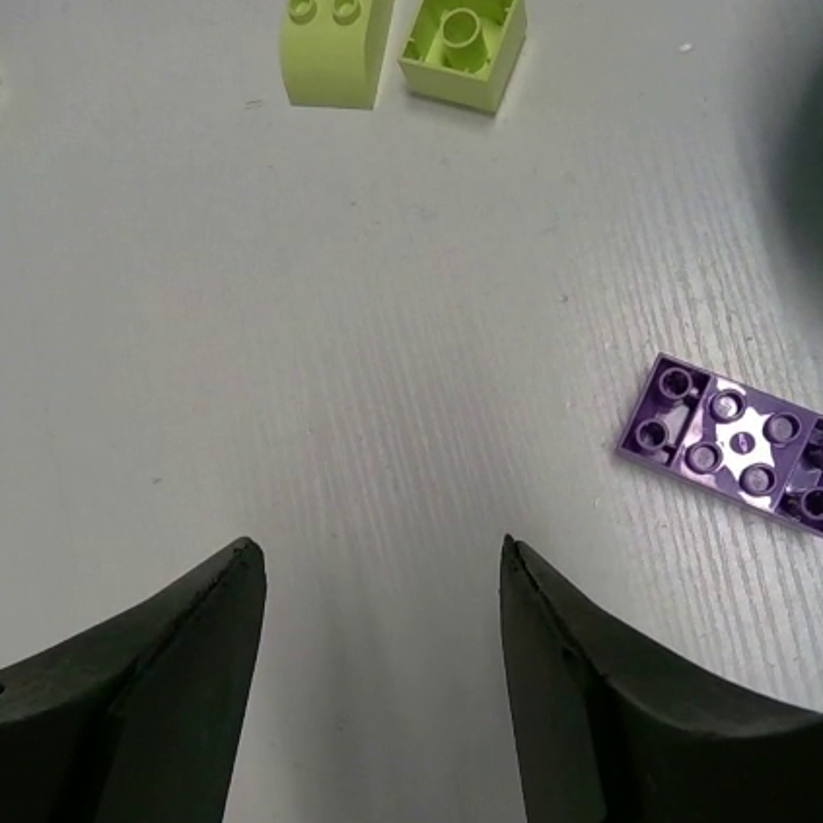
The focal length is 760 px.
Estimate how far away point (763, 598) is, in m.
0.229
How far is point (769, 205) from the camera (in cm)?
23.6
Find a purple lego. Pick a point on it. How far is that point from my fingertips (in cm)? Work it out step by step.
Where the fingertips would meet: pixel (380, 557), depth ≈ 14.9 cm
Purple lego: pixel (783, 460), depth ≈ 21.2 cm
Forward = object depth - fingertip depth = 21.2 - 14.9 = 6.3 cm
Right of the fingertips ≈ 11.0 cm
Down from the fingertips ≈ -2.0 cm
Total distance = √(forward² + right² + down²) = √(6.3² + 11.0² + (-2.0)²) = 12.8 cm
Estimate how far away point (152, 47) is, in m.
0.295
